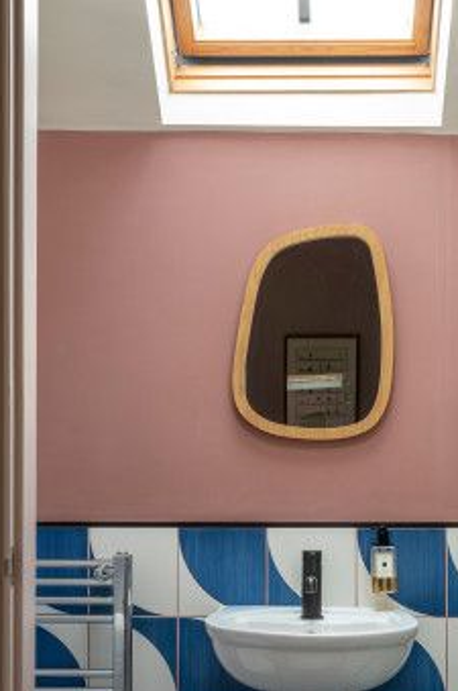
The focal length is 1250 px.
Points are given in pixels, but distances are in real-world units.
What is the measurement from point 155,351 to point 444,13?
1.06 meters

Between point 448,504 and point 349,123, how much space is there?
984mm

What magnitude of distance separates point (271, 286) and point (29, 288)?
1.31m

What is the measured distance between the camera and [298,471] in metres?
3.13

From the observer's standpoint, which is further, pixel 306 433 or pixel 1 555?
pixel 306 433

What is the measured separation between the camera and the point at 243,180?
10.5 ft

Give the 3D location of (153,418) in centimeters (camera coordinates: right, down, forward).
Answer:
(-19, 19, 316)

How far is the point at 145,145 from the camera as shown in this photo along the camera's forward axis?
321cm

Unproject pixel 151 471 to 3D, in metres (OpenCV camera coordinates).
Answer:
(-0.20, 0.32, 3.14)

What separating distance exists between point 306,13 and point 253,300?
2.34ft

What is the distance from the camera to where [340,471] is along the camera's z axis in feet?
10.2

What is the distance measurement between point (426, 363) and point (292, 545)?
0.57 meters

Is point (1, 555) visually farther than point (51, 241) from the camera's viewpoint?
No

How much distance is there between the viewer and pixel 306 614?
2.94 metres

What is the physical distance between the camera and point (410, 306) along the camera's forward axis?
315 cm

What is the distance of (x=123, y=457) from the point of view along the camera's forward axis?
124 inches

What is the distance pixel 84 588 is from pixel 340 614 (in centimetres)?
65

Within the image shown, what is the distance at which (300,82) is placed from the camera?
126 inches

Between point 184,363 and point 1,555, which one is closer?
point 1,555

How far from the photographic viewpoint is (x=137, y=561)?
123 inches

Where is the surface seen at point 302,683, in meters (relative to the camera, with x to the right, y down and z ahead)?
(0.16, 0.74, 2.68)
